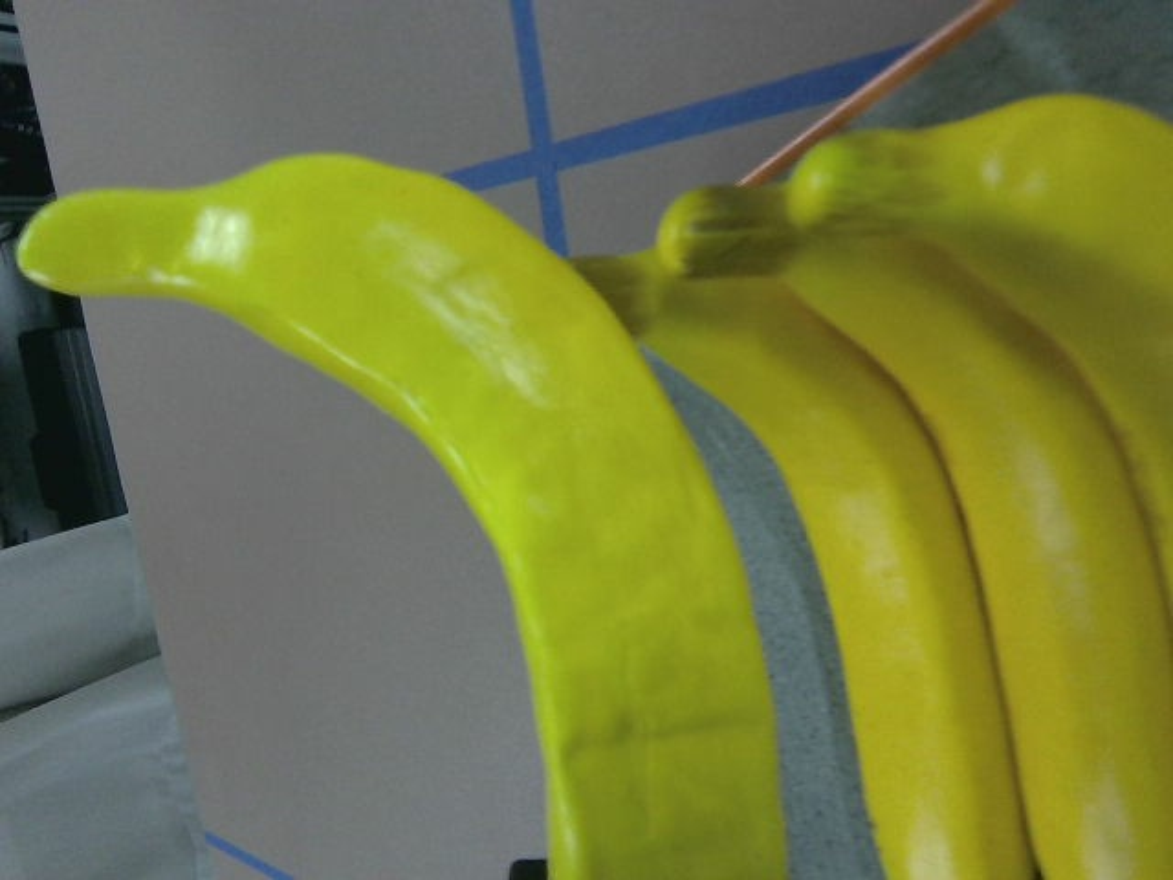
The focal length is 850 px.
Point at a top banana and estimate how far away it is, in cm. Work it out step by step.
Position in the image: (405, 288)
Opposite edges: (222, 183), (782, 821)
Apparent size = sqrt((782 - 222)^2 + (821 - 183)^2) = 849 px
Actual size: about 11.8 cm
Depth = focal length * actual size / apparent size = 850 * 11.8 / 849 = 11.8 cm
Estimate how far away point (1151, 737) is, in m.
0.17
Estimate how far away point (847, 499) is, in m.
0.20
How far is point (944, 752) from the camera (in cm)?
19.7
